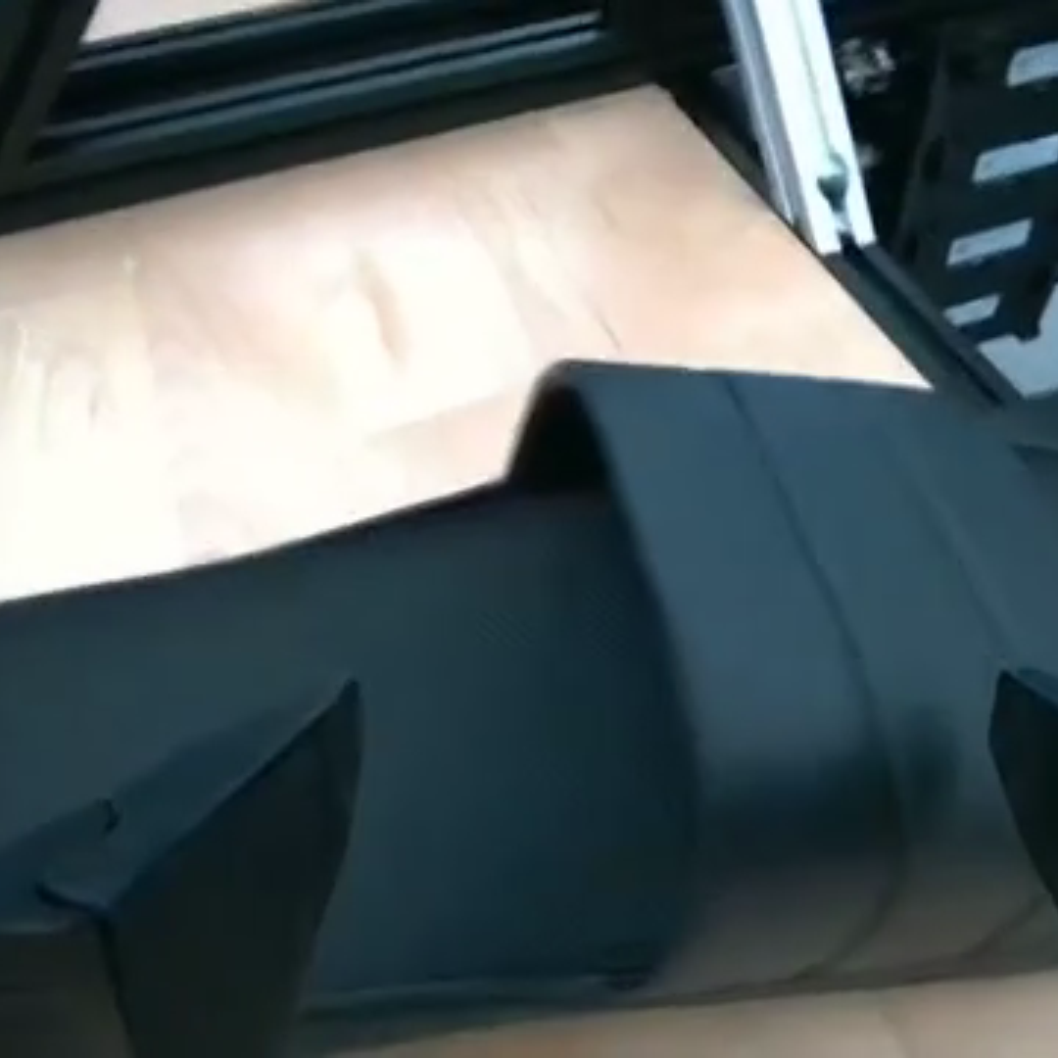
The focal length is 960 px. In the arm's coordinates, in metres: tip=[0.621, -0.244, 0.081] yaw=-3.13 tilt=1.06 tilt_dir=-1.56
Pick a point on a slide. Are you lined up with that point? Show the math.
Slide: pixel (612, 733)
Spot straight below the gripper: (678, 704)
Error right in the image ≈ -0.007 m
Error up in the image ≈ 0.011 m (measured in the arm's xy plane; from this camera angle, the point appears below the landing spot)
Image right, in the arm's axes = (cos(yaw), sin(yaw)) = (cos(-3.13), sin(-3.13)) = (-1.000, -0.012)
Image up, in the arm's axes = (-sin(yaw), cos(yaw)) = (0.012, -1.000)
Move = error right × image right + error up × image up = -0.007 × (-1.000, -0.012) + 0.011 × (0.012, -1.000) = (0.007, -0.011) m
Goal = tip + move = (0.621, -0.244) + (0.007, -0.011) = (0.628, -0.255) m
Distance to move = √(0.007² + (-0.011)²) = 0.013 m
Lined up (within 0.02 m)? 0.013 < 0.02, so yes
